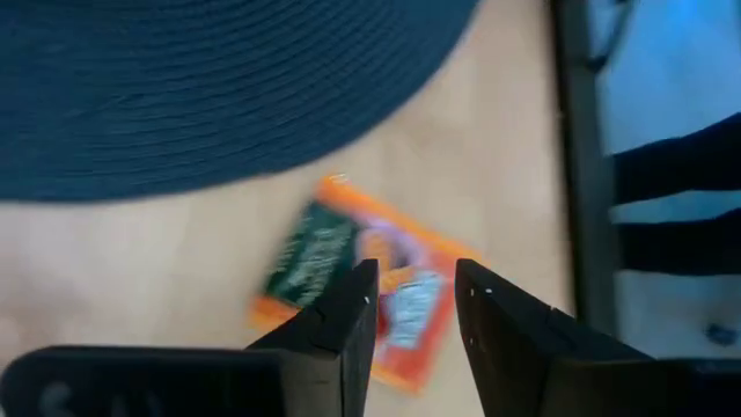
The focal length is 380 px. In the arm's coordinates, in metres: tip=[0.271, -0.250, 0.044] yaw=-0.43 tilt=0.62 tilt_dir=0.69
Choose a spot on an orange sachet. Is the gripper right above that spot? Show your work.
Orange sachet: at (426, 299)
Spot straight below the gripper: (364, 282)
Error right in the image ≈ 0.028 m
Error up in the image ≈ -0.007 m
Image right, in the arm's axes = (cos(yaw), sin(yaw)) = (cos(-0.43), sin(-0.43)) = (0.909, -0.417)
Image up, in the arm's axes = (-sin(yaw), cos(yaw)) = (0.417, 0.909)
Move = error right * image right + error up * image up = 0.028 * (0.909, -0.417) + (-0.007) * (0.417, 0.909) = (0.023, -0.018) m
Target = tip + move = (0.271, -0.250) + (0.023, -0.018) = (0.294, -0.268) m
Distance to move = sqrt(0.023^2 + (-0.018)^2) = 0.029 m
Lined up (within 0.02 m)? 0.029 >= 0.02, so no
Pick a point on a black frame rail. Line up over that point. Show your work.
Black frame rail: at (579, 174)
Spot straight below the gripper: (364, 282)
Error right in the image ≈ 0.112 m
Error up in the image ≈ 0.054 m
Image right, in the arm's axes = (cos(yaw), sin(yaw)) = (cos(-0.43), sin(-0.43)) = (0.909, -0.417)
Image up, in the arm's axes = (-sin(yaw), cos(yaw)) = (0.417, 0.909)
Move = error right * image right + error up * image up = 0.112 * (0.909, -0.417) + 0.054 * (0.417, 0.909) = (0.124, 0.002) m
Target = tip + move = (0.271, -0.250) + (0.124, 0.002) = (0.395, -0.248) m
Distance to move = sqrt(0.124^2 + 0.002^2) = 0.124 m
Lined up before moving (within 0.02 m)? 0.124 >= 0.02, so no
